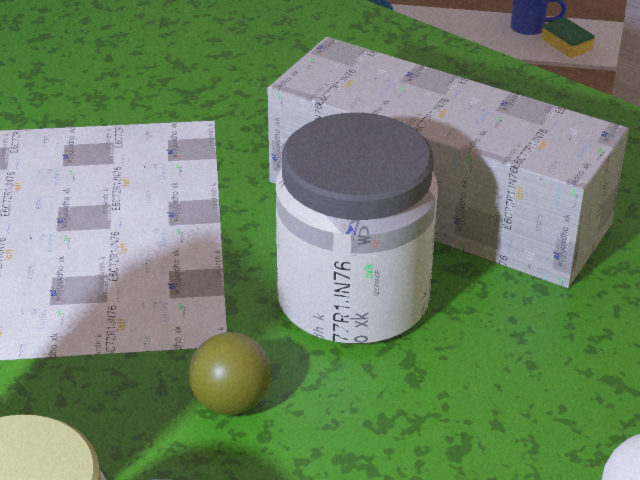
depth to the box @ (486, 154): 0.720 meters
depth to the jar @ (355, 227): 0.651 meters
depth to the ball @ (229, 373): 0.638 meters
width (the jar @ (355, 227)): 0.079 meters
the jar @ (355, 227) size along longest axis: 0.118 meters
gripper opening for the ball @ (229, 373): 0.039 meters
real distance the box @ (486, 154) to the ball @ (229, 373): 0.188 meters
